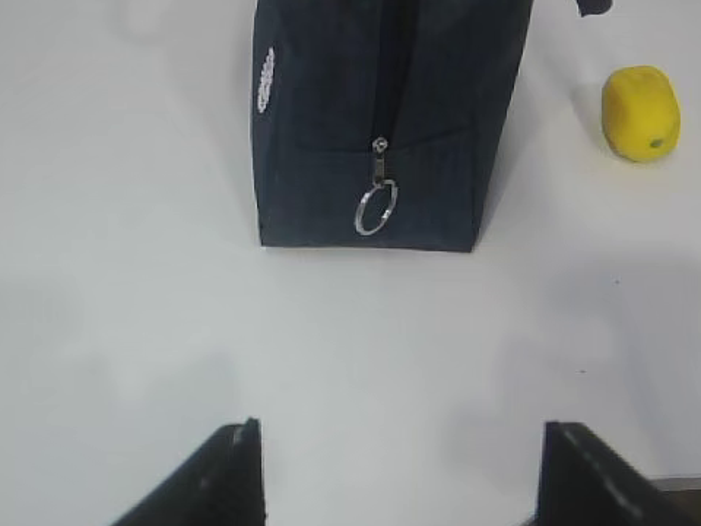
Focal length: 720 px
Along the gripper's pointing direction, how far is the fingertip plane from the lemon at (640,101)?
37.9 centimeters.
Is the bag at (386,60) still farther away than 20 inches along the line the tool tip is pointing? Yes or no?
No.
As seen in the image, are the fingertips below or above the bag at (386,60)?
Below.
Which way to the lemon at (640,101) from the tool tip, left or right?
Right.
